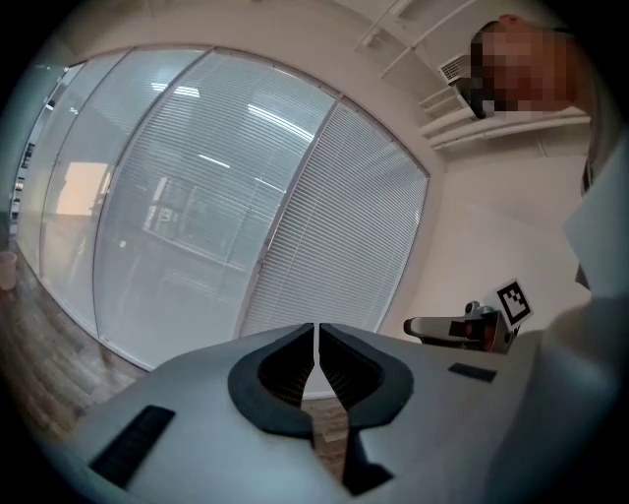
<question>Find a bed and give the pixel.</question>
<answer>The camera can't see the bed from here.</answer>
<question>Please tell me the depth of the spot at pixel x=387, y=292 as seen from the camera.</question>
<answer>Depth: 112.8 centimetres.</answer>
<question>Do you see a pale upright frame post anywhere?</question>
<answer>yes</answer>
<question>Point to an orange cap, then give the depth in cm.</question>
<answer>This image doesn't seem to have an orange cap in it.</answer>
